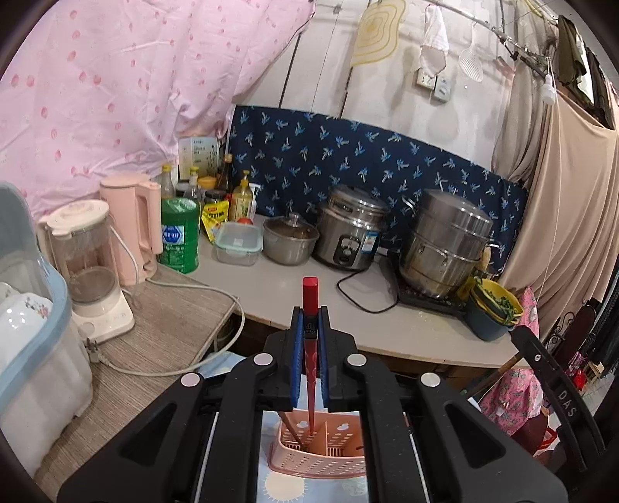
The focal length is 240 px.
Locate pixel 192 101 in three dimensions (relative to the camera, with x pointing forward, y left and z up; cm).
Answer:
(63.9, 41.4, 52.2)

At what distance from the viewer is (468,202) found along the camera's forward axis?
637mm

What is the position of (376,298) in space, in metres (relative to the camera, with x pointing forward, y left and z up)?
(0.725, -0.208, -0.152)

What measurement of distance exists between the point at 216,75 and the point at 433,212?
875 millimetres

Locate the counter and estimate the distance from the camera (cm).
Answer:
(294, 286), 68.6 cm

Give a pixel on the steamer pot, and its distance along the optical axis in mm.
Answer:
[445,240], 629 mm

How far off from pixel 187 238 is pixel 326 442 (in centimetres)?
54.4

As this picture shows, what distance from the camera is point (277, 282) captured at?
68.3 centimetres

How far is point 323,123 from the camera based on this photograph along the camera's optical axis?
87.8 centimetres

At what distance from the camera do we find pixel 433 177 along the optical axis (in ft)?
2.906

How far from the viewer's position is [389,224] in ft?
3.359

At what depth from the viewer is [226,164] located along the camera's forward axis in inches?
33.48

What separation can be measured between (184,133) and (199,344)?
29.70 inches

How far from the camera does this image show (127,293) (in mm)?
424

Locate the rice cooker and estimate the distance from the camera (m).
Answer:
(350, 232), 0.753 m

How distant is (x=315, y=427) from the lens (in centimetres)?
27.0

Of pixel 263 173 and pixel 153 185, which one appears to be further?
pixel 263 173

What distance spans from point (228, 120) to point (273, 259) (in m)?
0.672

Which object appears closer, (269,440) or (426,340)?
(269,440)

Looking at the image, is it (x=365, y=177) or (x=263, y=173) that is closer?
(x=365, y=177)
